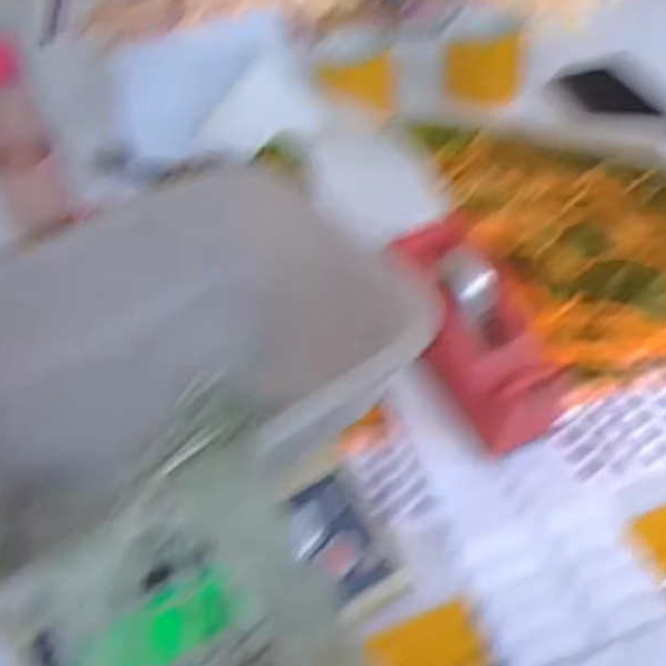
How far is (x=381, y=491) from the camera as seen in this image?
1.698ft

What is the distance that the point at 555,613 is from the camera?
44.6 cm

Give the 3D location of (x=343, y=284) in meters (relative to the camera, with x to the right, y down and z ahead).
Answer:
(0.006, -0.030, 0.498)

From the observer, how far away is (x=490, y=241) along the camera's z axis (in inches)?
23.12

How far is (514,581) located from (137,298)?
0.271 metres

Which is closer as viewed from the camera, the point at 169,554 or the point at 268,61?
the point at 169,554

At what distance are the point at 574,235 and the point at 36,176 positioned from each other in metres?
0.455

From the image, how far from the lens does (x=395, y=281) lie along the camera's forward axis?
50.5 cm

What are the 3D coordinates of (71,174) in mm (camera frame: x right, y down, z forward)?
(-252, -153, 783)

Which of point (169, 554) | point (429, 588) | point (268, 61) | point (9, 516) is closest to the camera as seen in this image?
point (169, 554)

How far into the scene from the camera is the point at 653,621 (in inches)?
17.28

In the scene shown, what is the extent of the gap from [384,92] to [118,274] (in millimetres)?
420

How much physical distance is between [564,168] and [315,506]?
0.323 meters

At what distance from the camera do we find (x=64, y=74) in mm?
985

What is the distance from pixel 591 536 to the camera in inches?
18.78

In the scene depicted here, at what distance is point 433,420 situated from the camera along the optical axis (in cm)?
52.4

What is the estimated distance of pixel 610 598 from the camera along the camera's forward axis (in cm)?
44.9

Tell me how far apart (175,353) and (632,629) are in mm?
303

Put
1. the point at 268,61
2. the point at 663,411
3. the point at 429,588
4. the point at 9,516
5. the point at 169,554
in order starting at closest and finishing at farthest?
1. the point at 169,554
2. the point at 9,516
3. the point at 429,588
4. the point at 663,411
5. the point at 268,61

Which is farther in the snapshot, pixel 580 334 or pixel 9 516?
pixel 580 334

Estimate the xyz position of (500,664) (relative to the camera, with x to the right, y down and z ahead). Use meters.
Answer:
(0.089, 0.175, 0.433)

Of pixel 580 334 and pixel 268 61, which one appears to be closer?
pixel 580 334

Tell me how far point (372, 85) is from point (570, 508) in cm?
47.3
